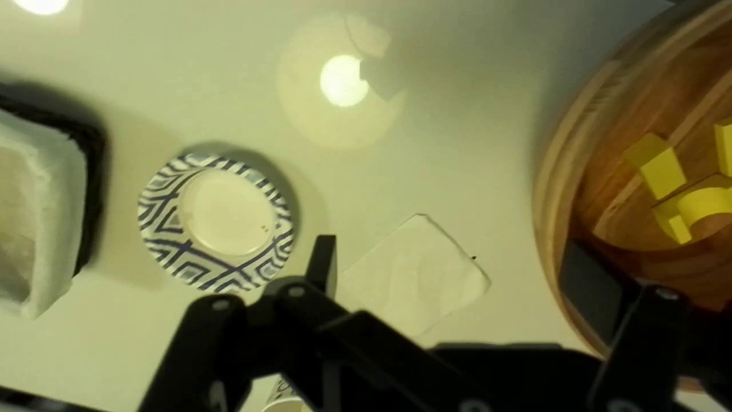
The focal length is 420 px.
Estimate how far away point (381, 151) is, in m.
0.41
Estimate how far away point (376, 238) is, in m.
0.45
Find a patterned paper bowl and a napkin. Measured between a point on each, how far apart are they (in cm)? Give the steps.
Patterned paper bowl: pixel (214, 218), depth ≈ 44.1 cm
Napkin: pixel (415, 279), depth ≈ 46.2 cm
Gap across the image ≈ 22.4 cm
Depth gap = 46.2 - 44.1 = 2.1 cm
Total distance = √(gap across the image² + depth gap²) = √(22.4² + 2.1²) = 22.5 cm
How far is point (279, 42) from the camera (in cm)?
36.9
